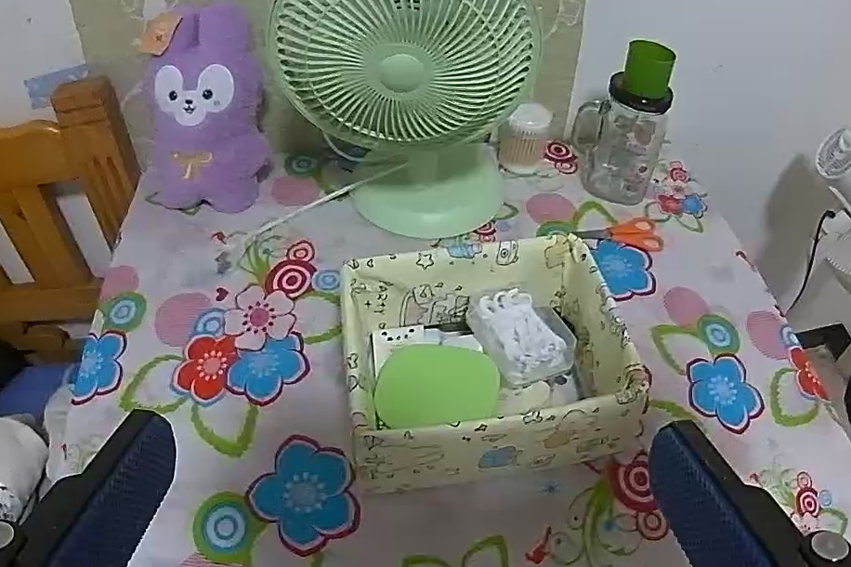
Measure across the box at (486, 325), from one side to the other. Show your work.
Real size ≈ 17.5 cm
Edge pixels: (473, 242), (509, 471)
Size in the image = √((509 − 473)² + (471 − 242)²) = 232 px
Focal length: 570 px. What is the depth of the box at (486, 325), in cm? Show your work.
Distance = focal length × real size ÷ size in the image = 570 × 17.5 ÷ 232 = 43.0 cm
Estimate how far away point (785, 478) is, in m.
0.384
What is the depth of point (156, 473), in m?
0.099
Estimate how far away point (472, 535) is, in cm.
37.2
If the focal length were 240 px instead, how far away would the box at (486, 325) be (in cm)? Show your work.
Distance = focal length × real size ÷ size in the image = 240 × 17.5 ÷ 232 = 18.1 cm
